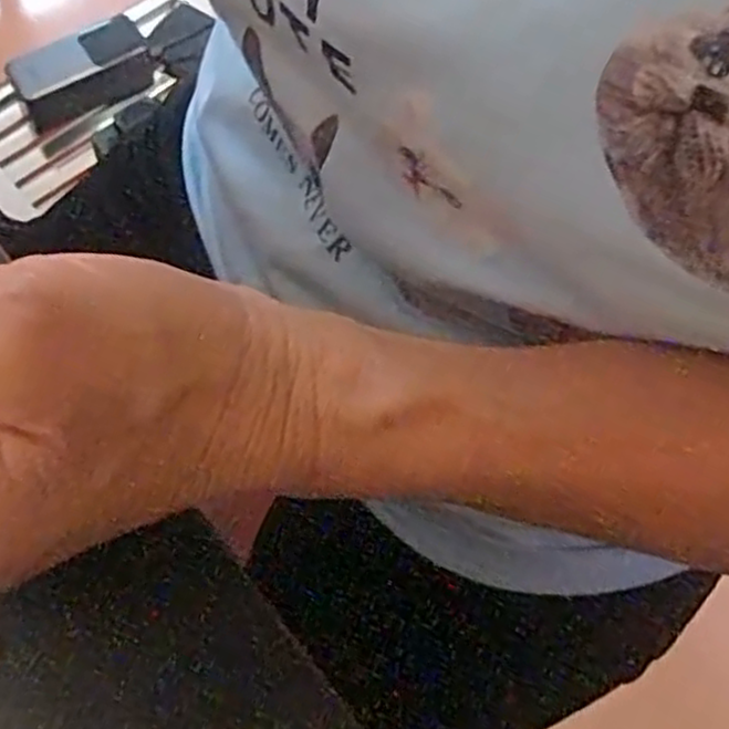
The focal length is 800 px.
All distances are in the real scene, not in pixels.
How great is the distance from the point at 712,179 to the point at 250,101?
195 millimetres

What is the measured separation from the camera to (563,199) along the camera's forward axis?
0.180 meters

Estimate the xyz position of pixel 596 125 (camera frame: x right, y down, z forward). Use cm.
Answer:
(4.4, -4.6, 16.0)

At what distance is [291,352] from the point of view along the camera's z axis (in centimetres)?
16.0

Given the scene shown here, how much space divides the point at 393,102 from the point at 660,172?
74mm

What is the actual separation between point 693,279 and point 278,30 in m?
0.134

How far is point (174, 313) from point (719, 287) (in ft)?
0.342

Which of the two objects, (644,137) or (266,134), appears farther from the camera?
(266,134)

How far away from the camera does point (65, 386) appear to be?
0.130 meters

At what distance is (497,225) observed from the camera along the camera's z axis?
0.208m

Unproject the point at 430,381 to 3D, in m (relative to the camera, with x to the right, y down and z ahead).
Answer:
(0.013, 0.003, 0.168)

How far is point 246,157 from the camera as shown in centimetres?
31.0

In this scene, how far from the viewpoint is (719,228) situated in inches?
6.09

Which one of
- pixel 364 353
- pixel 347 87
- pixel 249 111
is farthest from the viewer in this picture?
pixel 249 111

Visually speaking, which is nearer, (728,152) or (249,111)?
(728,152)

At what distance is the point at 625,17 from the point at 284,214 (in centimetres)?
16.7

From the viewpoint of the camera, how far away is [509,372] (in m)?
0.212

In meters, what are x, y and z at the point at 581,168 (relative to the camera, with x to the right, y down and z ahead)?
(0.044, -0.040, 0.169)

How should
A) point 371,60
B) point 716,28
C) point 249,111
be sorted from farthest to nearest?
1. point 249,111
2. point 371,60
3. point 716,28

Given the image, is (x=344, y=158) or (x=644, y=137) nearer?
(x=644, y=137)

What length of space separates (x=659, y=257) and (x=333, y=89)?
0.348 ft

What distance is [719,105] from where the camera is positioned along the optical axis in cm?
14.4

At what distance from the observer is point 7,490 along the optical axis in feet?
0.413
